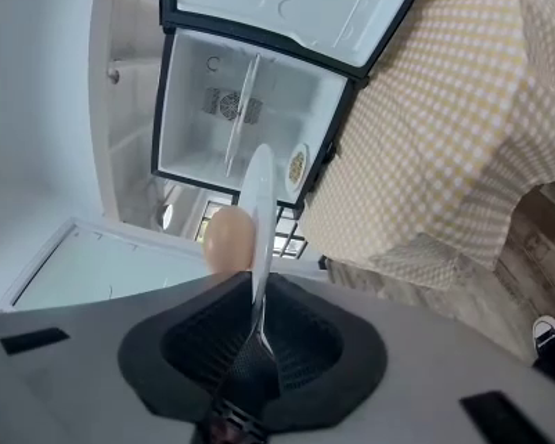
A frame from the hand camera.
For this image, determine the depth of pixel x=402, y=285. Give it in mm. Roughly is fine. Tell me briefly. From the lens, pixel x=402, y=285 is about 1141 mm away.
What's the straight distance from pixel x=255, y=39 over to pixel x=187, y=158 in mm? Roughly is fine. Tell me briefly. Measured point to point, pixel x=255, y=39 and pixel x=187, y=158 are 425 mm apart.
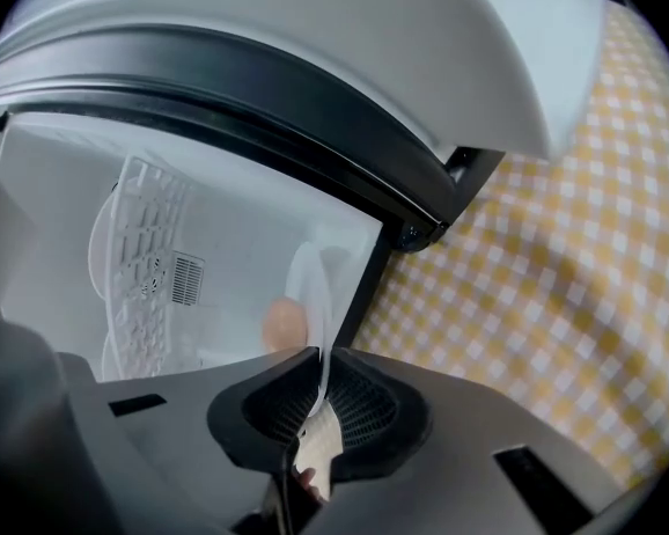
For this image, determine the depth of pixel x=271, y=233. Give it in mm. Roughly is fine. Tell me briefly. From the lens, pixel x=271, y=233 is about 287 mm away.
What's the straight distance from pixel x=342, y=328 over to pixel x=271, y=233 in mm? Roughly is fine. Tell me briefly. Measured point to point, pixel x=342, y=328 and pixel x=271, y=233 are 208 mm apart.
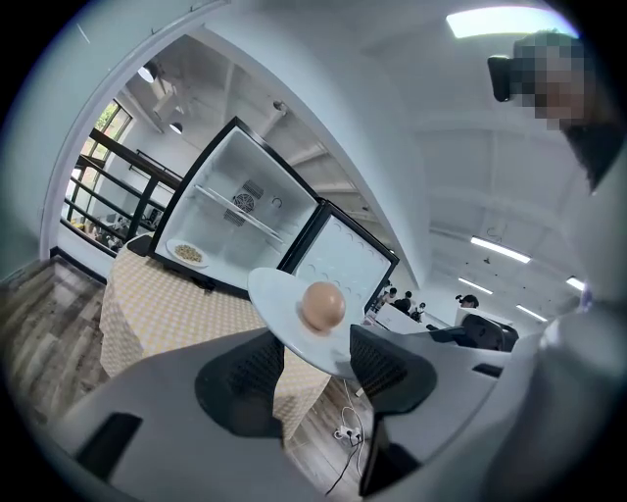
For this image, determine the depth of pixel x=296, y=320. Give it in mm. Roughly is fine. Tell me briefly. From the lens, pixel x=296, y=320 is about 100 mm away.
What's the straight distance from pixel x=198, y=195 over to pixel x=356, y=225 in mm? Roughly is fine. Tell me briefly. Measured point to point, pixel x=198, y=195 and pixel x=356, y=225 are 624 mm apart.
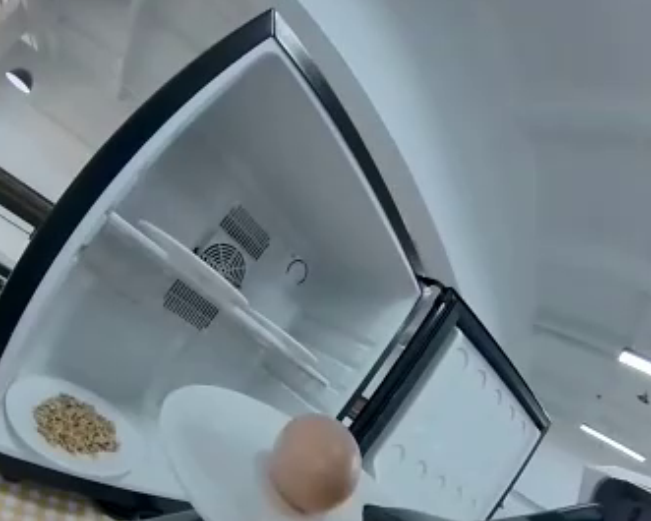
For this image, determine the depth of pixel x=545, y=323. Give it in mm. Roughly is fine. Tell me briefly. From the lens, pixel x=545, y=323 is about 3686 mm away.
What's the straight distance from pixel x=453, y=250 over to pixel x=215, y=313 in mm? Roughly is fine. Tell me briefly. Measured point to point, pixel x=453, y=250 and pixel x=215, y=313 are 1928 mm apart.
